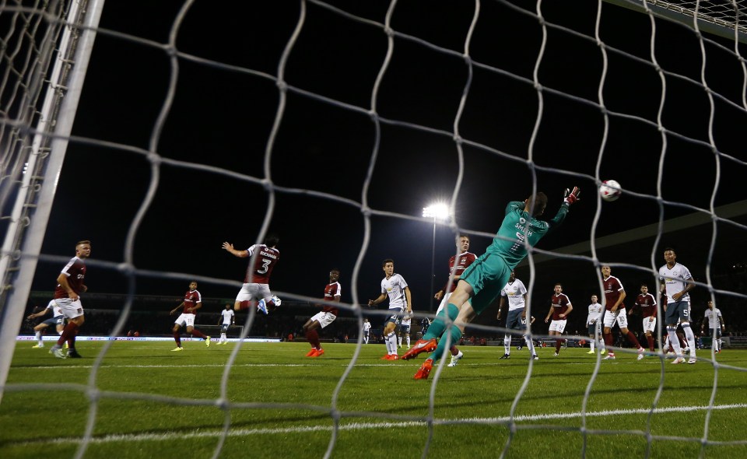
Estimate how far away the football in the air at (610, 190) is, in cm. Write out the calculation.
Edges: (598, 190), (621, 190)
Real size ≈ 16.8 cm
Apparent size = 621 − 598 = 23 px
Focal length ≈ 490 px
Distance from the camera = focal length × real size ÷ apparent size = 490 × 16.8 ÷ 23 = 357.9 cm
